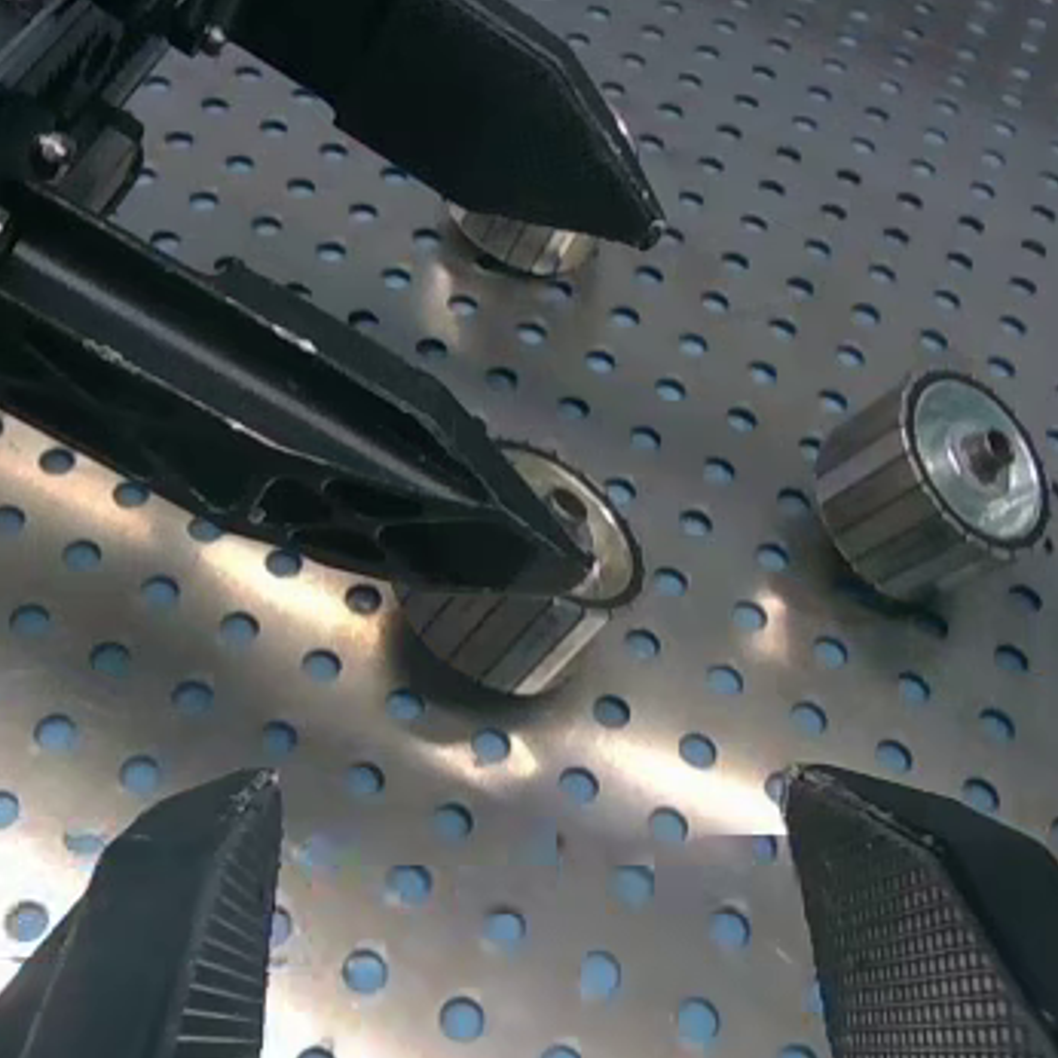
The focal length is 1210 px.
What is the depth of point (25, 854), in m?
0.18
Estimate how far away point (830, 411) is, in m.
0.27
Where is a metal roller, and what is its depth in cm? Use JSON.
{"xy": [931, 478], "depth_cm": 22.0}
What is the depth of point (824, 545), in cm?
25.0
